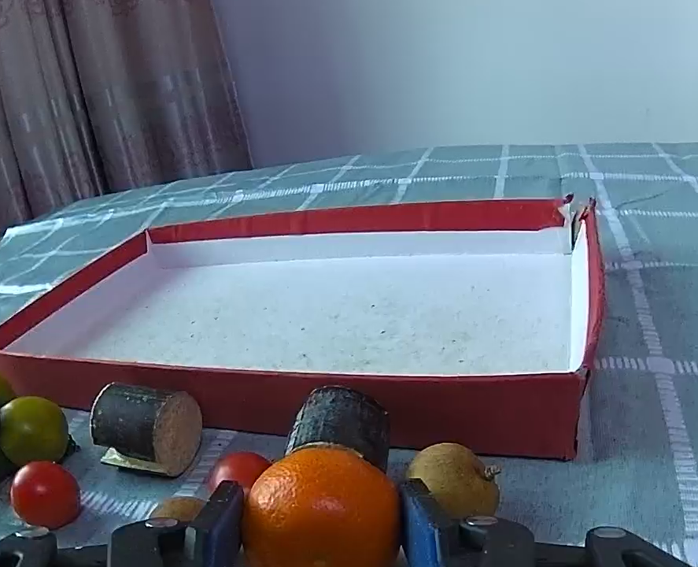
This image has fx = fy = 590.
**Question:** What distance is the shallow red box at (x=379, y=309) from the camera at? (Unit: inches) A rough figure will do. Return JSON.
**Answer:** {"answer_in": 13}

**Question:** Checking: how far is the brown longan at (x=455, y=477) from my camera right now? (Unit: inches) A rough figure will do. Return JSON.
**Answer:** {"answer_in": 6}

**Question:** is the camera less than 26 inches away from the curtain at (x=36, y=27)
Return JSON.
**Answer:** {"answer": false}

**Question:** How much distance separates the camera from the point at (x=432, y=450)? (Unit: inches) A rough figure will do. Return JSON.
**Answer:** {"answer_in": 6}

